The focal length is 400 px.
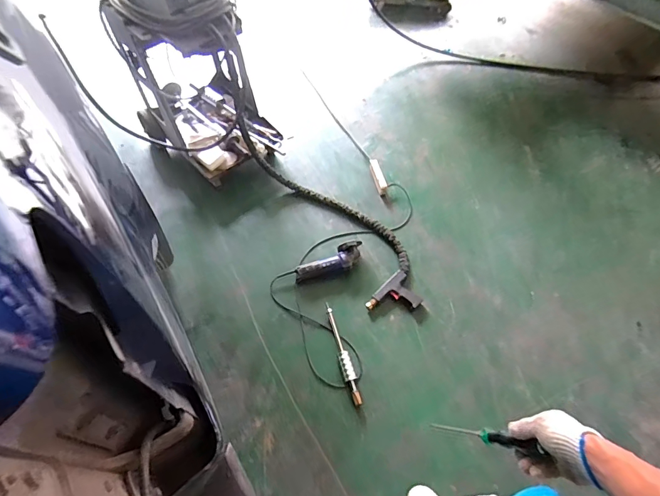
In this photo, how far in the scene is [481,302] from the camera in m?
1.61

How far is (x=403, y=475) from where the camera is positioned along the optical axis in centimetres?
126.1

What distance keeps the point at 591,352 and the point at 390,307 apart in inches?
29.14

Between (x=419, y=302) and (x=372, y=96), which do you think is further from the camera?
(x=372, y=96)

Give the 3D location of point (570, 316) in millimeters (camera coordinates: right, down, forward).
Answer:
(926, 266, 1576)

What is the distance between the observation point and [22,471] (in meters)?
0.34

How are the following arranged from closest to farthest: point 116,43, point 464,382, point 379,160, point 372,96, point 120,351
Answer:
1. point 120,351
2. point 464,382
3. point 116,43
4. point 379,160
5. point 372,96

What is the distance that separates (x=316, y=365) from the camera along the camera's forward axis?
1.45 metres

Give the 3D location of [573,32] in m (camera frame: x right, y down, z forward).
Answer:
(1.312, -1.158, 2.187)

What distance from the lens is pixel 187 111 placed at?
1.94m

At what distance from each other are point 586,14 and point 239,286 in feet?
7.08

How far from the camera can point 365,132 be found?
2.04 m

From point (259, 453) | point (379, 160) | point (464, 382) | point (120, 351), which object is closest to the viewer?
point (120, 351)

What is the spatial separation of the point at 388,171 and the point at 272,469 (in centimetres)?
131.7

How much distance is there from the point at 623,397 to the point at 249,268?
1.42 m

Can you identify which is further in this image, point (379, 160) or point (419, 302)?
point (379, 160)

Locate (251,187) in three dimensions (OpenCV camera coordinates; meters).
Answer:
(-0.356, -0.276, 1.827)

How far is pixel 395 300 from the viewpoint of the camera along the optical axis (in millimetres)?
1571

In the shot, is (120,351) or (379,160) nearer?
(120,351)

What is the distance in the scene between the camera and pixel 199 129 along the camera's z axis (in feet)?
6.11

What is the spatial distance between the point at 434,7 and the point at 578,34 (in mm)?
819

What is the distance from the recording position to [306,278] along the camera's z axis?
160.1 centimetres

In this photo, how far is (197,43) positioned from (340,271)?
96.8 centimetres
